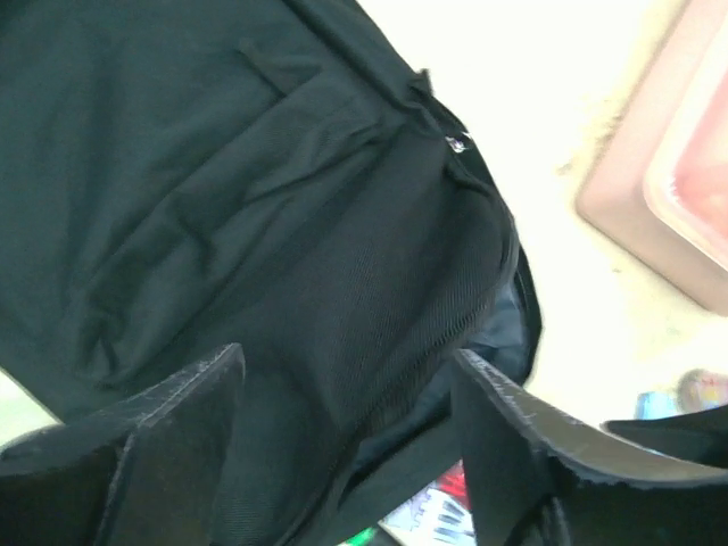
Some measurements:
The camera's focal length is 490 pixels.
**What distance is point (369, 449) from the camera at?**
Seen from the camera, point (369, 449) lies at a depth of 307 mm.

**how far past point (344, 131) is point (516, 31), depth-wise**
Along the depth axis, point (516, 31) lies beyond point (344, 131) by 115 mm.

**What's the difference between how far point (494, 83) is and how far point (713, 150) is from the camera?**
The range offset of point (494, 83) beyond point (713, 150) is 131 mm.

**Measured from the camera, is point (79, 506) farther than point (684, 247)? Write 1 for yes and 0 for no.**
0

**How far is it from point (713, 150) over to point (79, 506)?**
Measured point to point, point (713, 150) and point (79, 506) are 341 mm apart.

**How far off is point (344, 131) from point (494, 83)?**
Measured in 3D, the distance from point (494, 83) to point (344, 131) is 181 mm.

